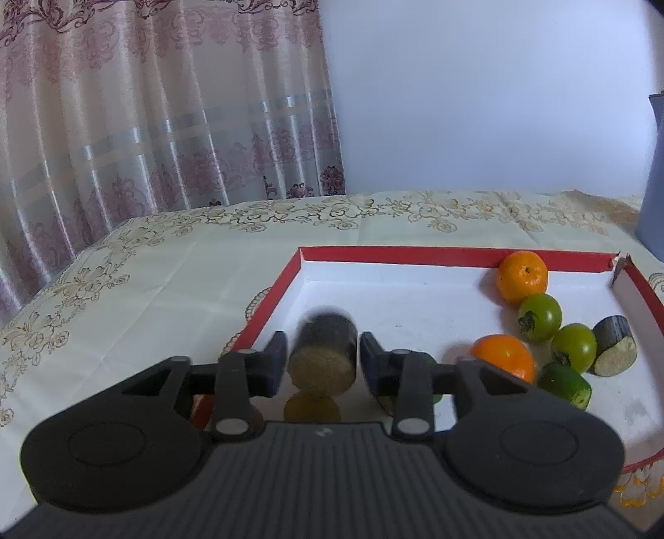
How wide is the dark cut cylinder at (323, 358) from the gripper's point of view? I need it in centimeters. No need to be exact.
3
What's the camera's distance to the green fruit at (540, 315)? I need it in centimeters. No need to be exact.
17
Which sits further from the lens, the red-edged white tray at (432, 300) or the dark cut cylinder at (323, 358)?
red-edged white tray
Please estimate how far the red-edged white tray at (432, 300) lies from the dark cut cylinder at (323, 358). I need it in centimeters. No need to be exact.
14
